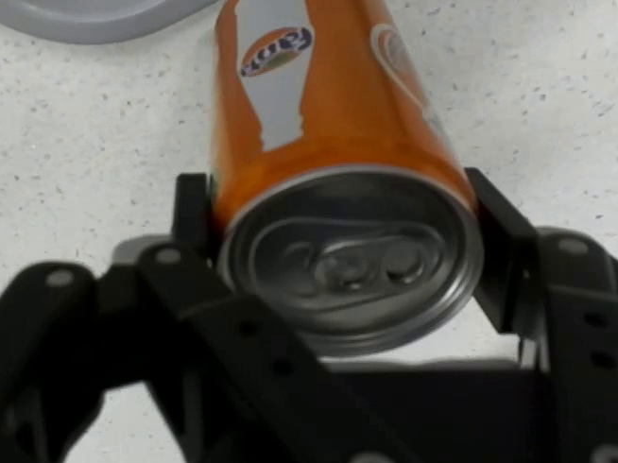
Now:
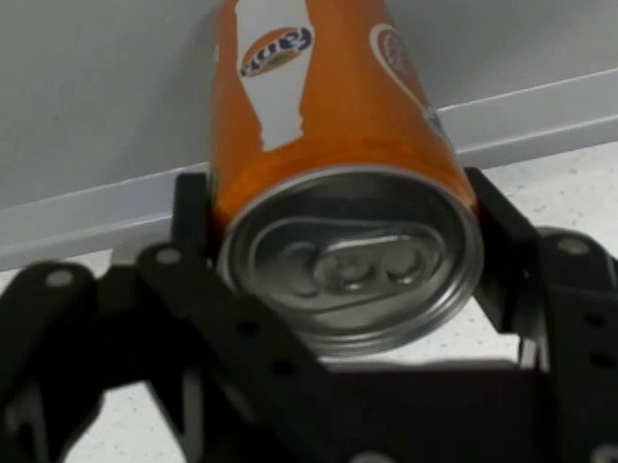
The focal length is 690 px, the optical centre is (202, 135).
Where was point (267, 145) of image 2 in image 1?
moved
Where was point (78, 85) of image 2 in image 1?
out of view
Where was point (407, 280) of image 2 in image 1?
moved
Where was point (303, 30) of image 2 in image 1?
moved
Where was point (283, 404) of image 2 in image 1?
on the gripper
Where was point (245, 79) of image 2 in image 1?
moved
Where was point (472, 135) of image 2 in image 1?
out of view
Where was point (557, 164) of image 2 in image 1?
out of view
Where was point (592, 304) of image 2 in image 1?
on the gripper
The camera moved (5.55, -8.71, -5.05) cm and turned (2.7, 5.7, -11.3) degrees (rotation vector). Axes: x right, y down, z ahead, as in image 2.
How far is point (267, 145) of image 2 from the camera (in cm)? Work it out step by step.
Match in image 1: it moved, so can't triangulate
Estimated depth ≈ 14.6 cm
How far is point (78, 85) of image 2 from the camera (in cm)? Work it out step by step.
Match in image 1: out of view, so can't triangulate
Estimated depth ≈ 25.3 cm
